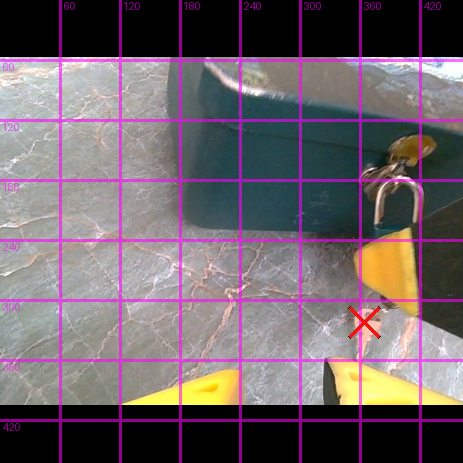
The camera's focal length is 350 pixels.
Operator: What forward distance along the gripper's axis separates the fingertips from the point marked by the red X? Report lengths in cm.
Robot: roughly 8.8 cm
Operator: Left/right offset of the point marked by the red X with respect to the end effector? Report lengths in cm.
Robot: 4.6 cm right
